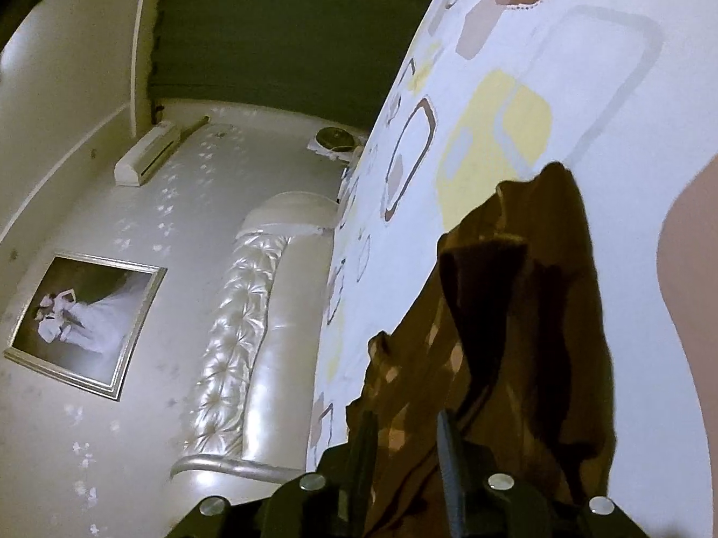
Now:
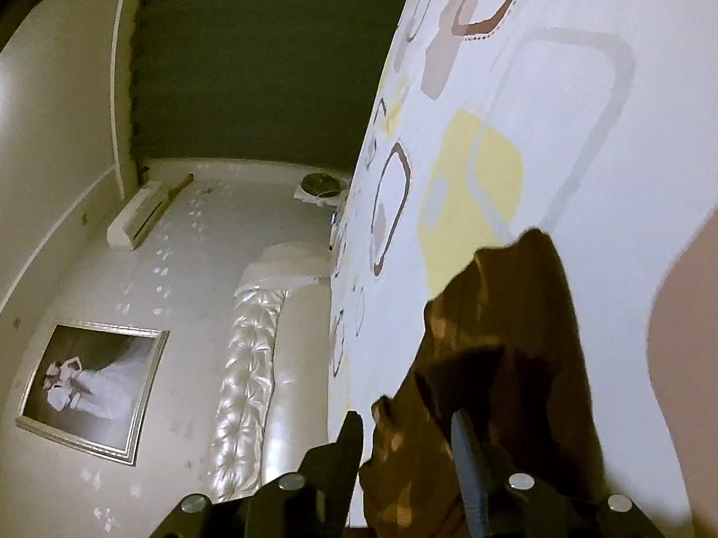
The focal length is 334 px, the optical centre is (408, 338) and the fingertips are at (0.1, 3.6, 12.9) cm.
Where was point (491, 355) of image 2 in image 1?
[514, 252]
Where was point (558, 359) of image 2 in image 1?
[573, 272]
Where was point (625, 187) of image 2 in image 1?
[644, 135]
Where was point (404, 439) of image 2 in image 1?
[401, 371]
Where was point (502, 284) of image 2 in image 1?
[520, 216]
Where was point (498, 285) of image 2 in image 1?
[515, 217]
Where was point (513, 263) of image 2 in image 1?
[534, 194]
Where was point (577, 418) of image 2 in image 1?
[586, 328]
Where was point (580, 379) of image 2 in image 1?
[591, 294]
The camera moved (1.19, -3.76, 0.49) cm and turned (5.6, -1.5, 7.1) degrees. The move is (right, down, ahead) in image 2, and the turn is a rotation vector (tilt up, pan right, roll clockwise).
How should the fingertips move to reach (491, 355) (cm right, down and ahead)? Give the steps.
Match in image 1: (514, 252)
Lens distortion: too large to triangulate
Depth ≈ 16.2 cm
Right of the camera = (x − centre x) × depth ÷ focal length = (491 − 408) × 16.2 ÷ 334 = 4.0 cm
Down from the camera = (y − centre y) × depth ÷ focal length = (355 − 338) × 16.2 ÷ 334 = 0.8 cm
Offset = (right, down, depth) − fingertips = (4.0, 0.8, 16.2) − (0.1, 3.6, 12.9) = (3.9, -2.8, 3.3) cm
If I closed now, would that point be between the fingertips? no
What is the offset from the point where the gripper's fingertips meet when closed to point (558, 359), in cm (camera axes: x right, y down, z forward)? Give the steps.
Match in image 1: (573, 272)
Lens distortion: too large to triangulate
Depth ≈ 14.7 cm
Right of the camera ≈ 7.1 cm
Down from the camera ≈ 1.0 cm
Offset = (right, down, depth) − fingertips = (7.1, 1.0, 14.7) − (0.1, 3.6, 12.9) = (7.0, -2.6, 1.8) cm
If I closed now, would that point be between the fingertips? no
